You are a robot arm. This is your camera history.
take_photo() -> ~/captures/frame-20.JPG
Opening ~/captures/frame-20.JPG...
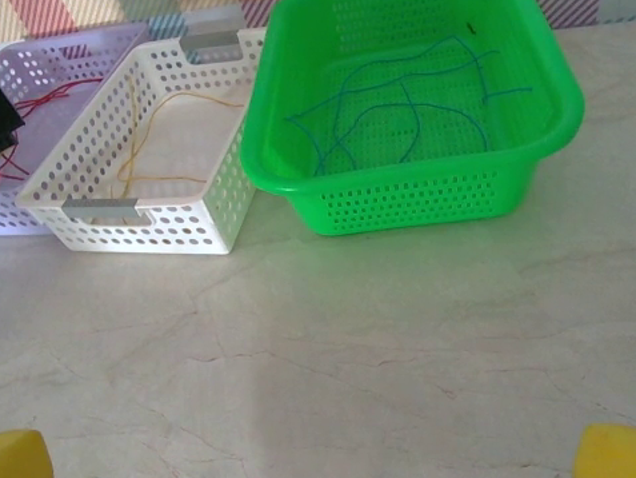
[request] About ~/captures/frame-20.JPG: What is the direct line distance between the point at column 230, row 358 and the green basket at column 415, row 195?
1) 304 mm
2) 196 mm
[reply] 2
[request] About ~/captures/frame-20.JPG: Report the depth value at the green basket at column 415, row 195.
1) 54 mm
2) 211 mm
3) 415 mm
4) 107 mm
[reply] 3
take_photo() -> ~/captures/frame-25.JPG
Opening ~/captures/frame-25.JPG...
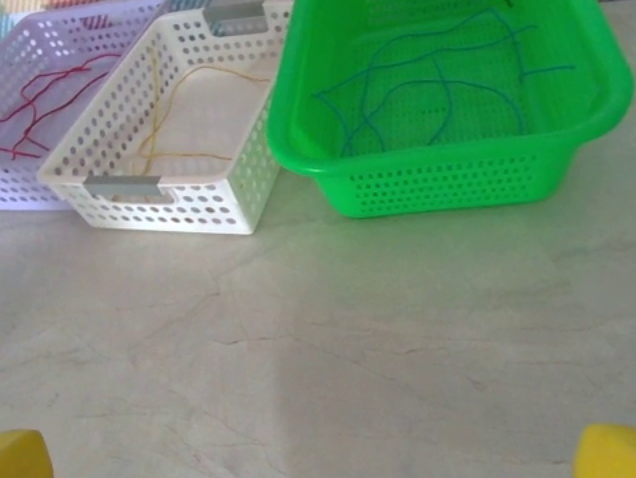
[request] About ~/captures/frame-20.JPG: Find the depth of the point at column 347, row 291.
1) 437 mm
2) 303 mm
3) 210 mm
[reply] 1
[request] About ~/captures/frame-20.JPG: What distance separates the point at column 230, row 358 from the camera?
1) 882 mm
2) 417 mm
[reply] 2
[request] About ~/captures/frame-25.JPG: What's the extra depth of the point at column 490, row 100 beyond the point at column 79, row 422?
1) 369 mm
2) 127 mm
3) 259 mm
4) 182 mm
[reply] 2
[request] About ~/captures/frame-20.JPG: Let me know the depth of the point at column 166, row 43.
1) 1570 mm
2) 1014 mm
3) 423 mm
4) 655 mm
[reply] 4
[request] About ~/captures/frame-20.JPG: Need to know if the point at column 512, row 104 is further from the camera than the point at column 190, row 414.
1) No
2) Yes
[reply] 2
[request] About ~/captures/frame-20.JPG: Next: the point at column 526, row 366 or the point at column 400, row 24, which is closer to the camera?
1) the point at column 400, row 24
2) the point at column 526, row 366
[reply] 2
